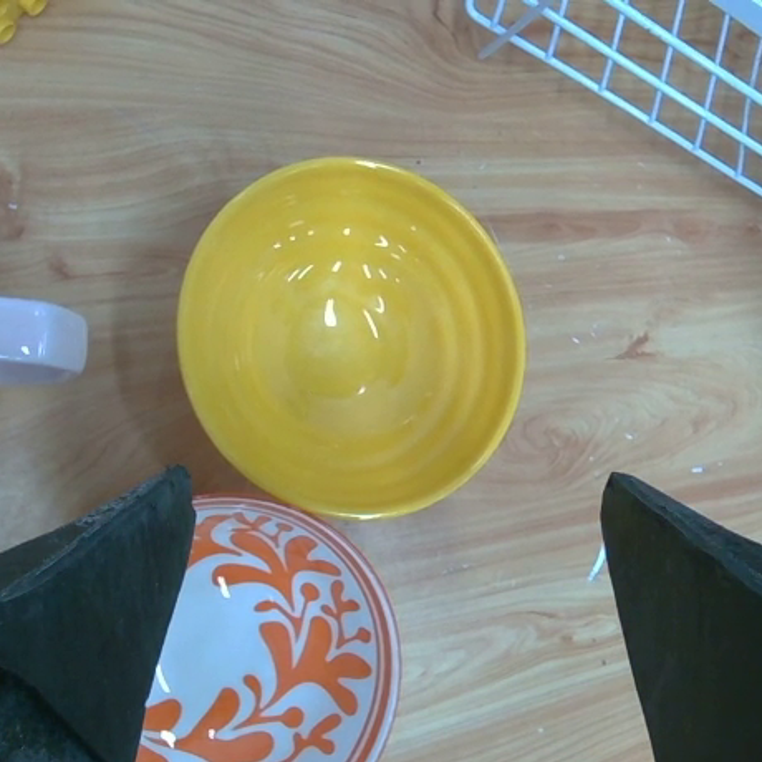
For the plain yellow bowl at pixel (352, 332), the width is 12.5cm.
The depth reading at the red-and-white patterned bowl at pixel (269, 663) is 25.8cm.
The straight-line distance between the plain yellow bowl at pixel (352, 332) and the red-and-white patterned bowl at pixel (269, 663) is 12.7cm.
